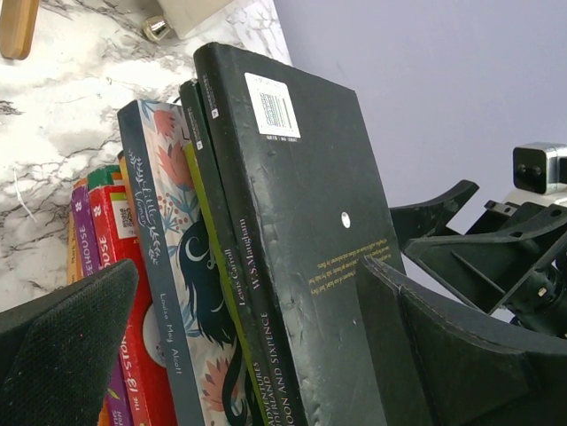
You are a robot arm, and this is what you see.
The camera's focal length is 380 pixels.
Which lies at the greater depth: the spot at pixel (482, 72) or the spot at pixel (125, 150)?
Answer: The spot at pixel (482, 72)
please estimate depth for the spot at pixel (19, 125)
Answer: ~0.288 metres
I want to know how far the spot at pixel (125, 150) is from the spot at pixel (426, 295).
Answer: ~0.172 metres
In this image, which is closer: the spot at pixel (348, 216) or the spot at pixel (426, 295)?
Answer: The spot at pixel (426, 295)
